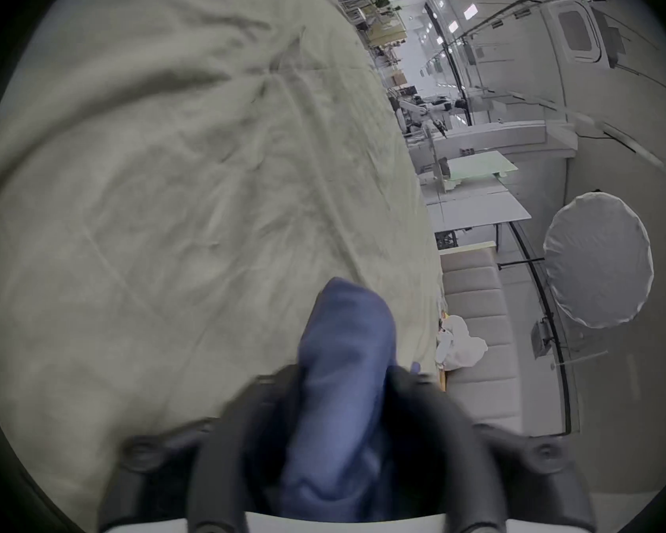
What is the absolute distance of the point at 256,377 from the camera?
8.1cm

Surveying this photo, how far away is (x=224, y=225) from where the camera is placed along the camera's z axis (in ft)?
0.26

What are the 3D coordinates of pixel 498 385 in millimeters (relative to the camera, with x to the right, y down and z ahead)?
(675, 490, 664)

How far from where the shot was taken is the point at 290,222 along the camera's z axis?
11.5 centimetres

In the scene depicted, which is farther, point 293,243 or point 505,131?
point 505,131

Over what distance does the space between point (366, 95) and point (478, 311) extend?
103.7 centimetres

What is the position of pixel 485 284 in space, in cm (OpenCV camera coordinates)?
(80.8, 9.2, 100.9)

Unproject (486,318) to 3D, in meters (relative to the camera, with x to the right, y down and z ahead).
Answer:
(0.732, 0.248, 0.887)

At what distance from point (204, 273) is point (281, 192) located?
0.06 metres

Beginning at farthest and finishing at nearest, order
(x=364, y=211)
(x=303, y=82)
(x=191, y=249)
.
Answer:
1. (x=364, y=211)
2. (x=303, y=82)
3. (x=191, y=249)

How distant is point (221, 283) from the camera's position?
0.247 ft

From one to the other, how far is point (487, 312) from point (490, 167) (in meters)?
3.63

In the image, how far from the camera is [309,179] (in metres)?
0.14

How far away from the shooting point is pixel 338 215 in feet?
0.54

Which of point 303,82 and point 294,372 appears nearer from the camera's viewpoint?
point 294,372

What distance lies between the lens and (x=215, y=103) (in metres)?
0.07

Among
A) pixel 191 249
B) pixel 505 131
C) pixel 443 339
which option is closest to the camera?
pixel 191 249

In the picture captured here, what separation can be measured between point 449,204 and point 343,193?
3.62 meters

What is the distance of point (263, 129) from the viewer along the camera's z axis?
0.335ft

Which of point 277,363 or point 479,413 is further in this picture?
point 479,413

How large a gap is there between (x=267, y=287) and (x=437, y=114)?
426.0cm

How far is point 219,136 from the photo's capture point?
77 millimetres

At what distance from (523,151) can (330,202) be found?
7.07m
